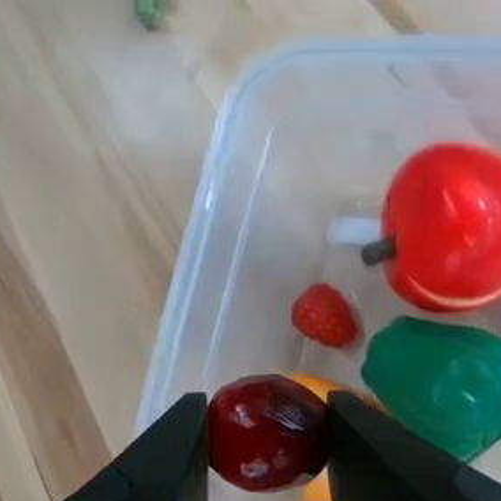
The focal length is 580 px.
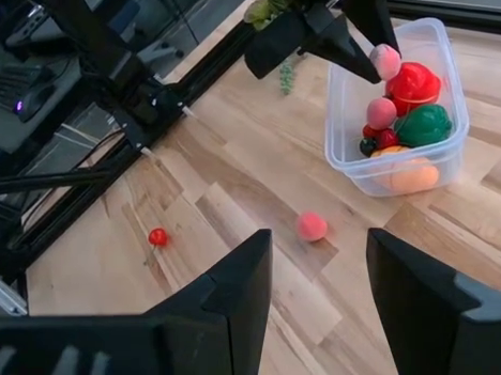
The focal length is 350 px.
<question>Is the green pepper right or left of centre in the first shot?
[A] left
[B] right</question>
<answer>[B] right</answer>
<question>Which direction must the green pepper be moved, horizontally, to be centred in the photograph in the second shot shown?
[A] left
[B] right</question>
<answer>[A] left</answer>
